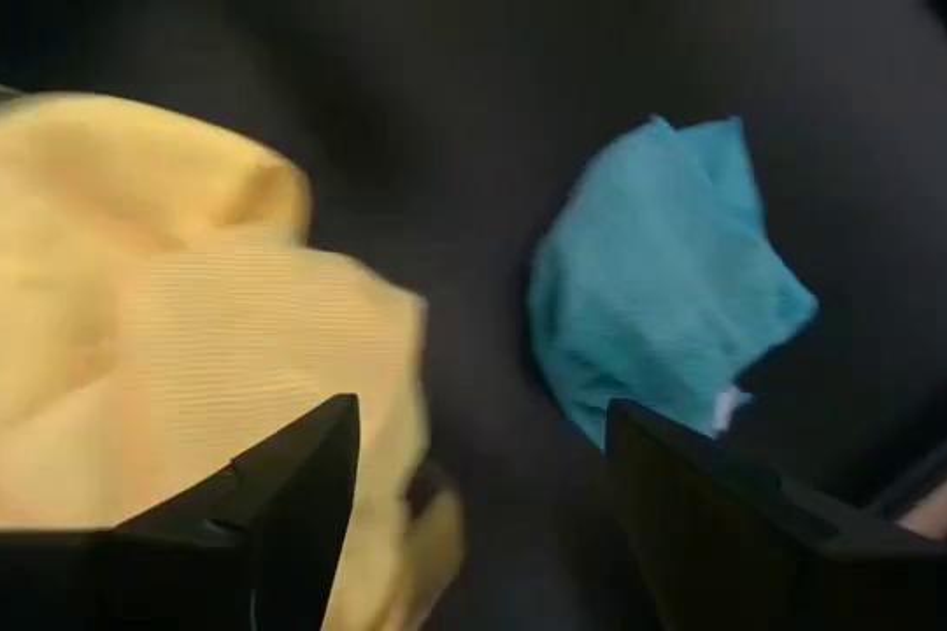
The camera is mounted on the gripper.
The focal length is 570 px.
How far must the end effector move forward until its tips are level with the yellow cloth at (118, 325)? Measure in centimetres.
about 7.6cm
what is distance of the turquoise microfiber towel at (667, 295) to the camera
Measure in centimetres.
about 28.2cm
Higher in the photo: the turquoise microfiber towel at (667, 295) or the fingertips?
the turquoise microfiber towel at (667, 295)
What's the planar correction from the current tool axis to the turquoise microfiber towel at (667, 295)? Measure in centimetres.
right by 10.5cm, then down by 3.3cm
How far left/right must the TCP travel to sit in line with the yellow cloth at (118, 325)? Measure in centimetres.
left by 11.4cm
